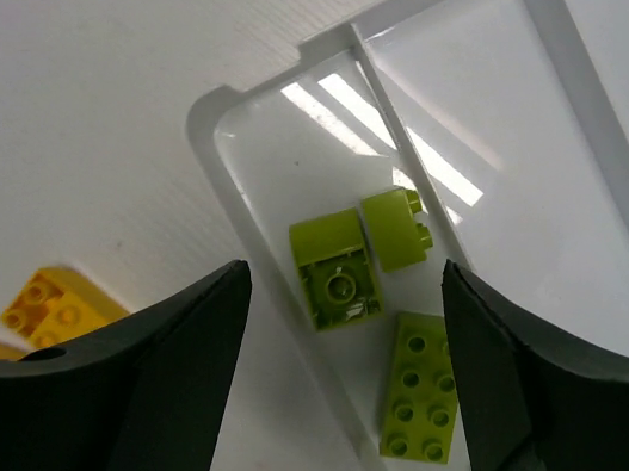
Operator: Using top-left origin pixel coordinates, which of the lime-green brick seen at (401, 240) or the lime-green lego seen at (421, 401) has the minimum vertical coordinate?
Robot: The lime-green brick.
Operator: After a quarter turn to the right, which edge would the lime-green lego seen at (421, 401) be closer to, the bottom or top?
Robot: Bottom.
